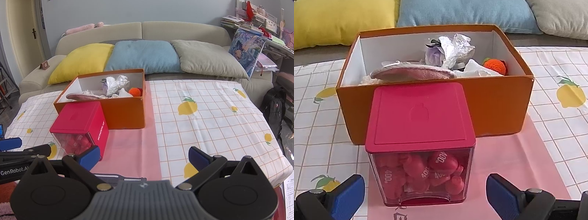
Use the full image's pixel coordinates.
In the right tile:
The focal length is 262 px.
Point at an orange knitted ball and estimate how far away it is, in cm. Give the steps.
Position in the image: (494, 66)
Edges: (485, 60), (507, 69)
Size in pixels = √((507 − 485)² + (69 − 60)²) = 24 px
Real size ≈ 4.2 cm
Depth = focal length × real size ÷ size in pixels = 262 × 4.2 ÷ 24 = 45.9 cm
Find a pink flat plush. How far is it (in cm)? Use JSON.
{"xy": [412, 73], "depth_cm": 33.9}
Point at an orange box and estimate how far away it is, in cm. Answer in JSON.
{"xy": [494, 100], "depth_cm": 37.4}
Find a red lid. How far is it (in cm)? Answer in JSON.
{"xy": [420, 116], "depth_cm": 30.0}
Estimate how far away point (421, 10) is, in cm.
66.5
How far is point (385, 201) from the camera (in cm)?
33.2
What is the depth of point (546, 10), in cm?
66.9
